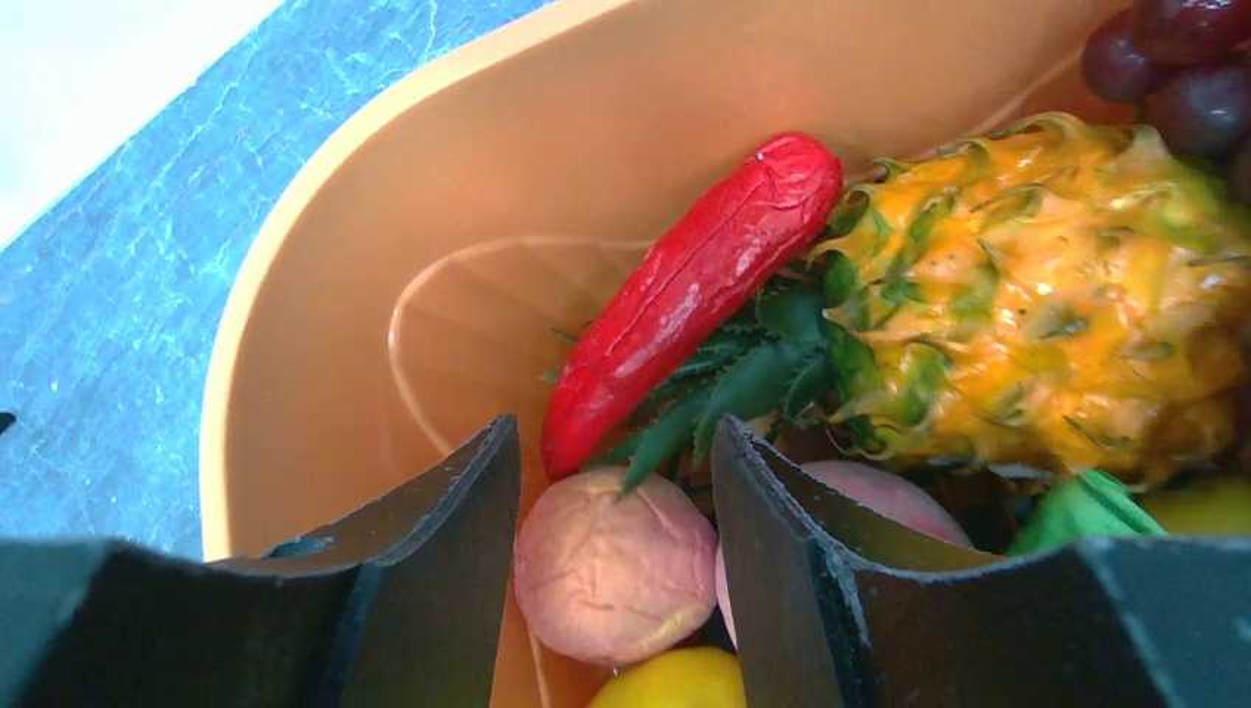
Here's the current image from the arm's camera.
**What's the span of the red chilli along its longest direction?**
11.9 cm.

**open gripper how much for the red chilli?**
2.8 cm.

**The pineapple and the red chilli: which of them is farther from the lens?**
The red chilli.

